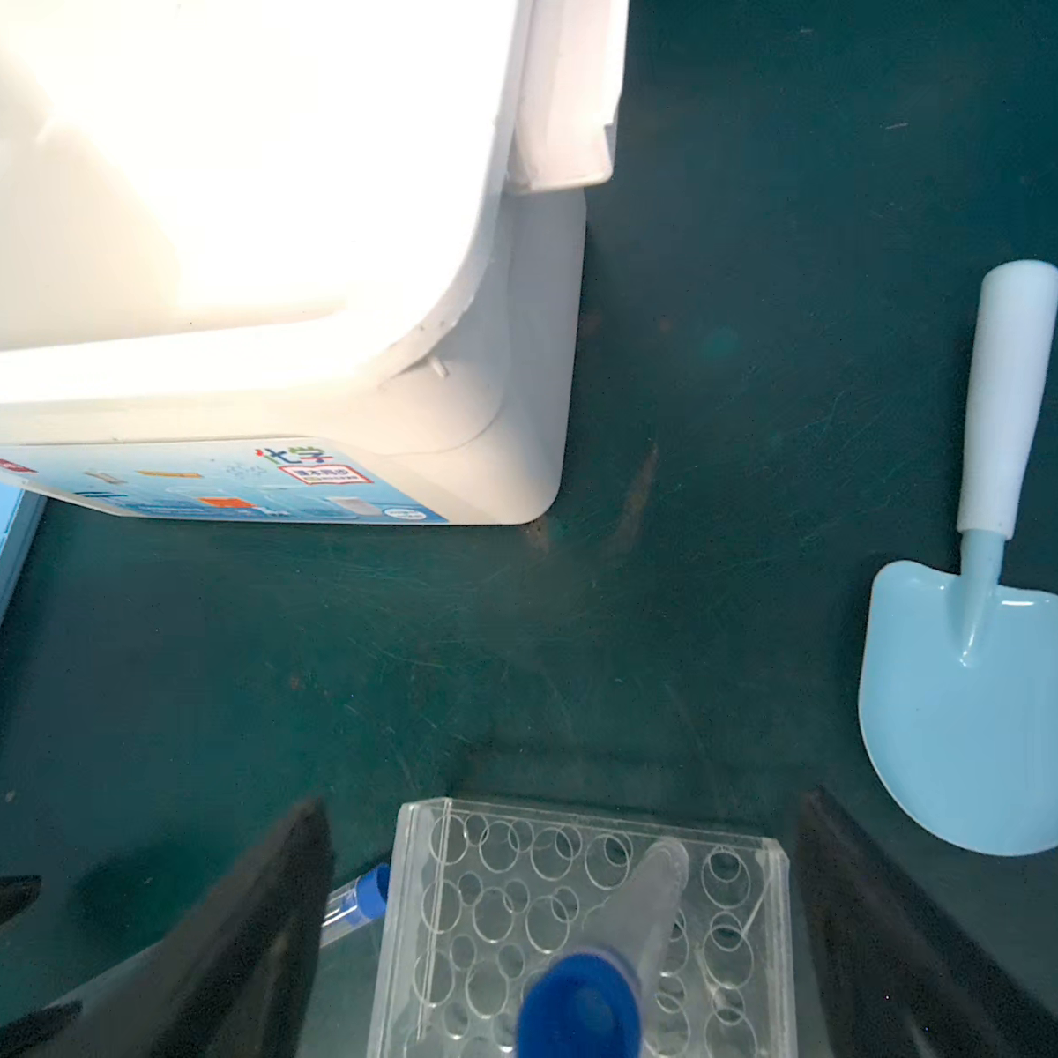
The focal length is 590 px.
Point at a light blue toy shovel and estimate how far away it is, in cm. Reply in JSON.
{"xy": [981, 663], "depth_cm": 21.4}
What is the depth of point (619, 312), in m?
0.310
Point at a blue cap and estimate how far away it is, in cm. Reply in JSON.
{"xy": [582, 1004], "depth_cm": 8.0}
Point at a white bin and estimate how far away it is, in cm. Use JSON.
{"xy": [152, 258], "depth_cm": 37.3}
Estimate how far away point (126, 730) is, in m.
0.302
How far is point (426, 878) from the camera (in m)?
0.211
